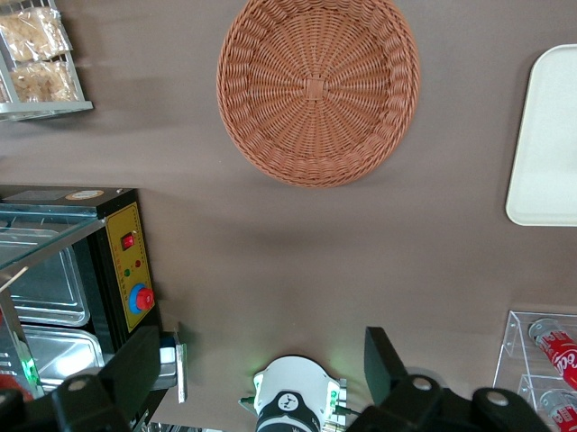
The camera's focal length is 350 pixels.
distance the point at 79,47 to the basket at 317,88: 41 cm
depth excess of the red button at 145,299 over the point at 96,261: 11 cm
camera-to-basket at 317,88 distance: 54 cm
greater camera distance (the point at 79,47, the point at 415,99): the point at 79,47
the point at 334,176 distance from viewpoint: 55 cm
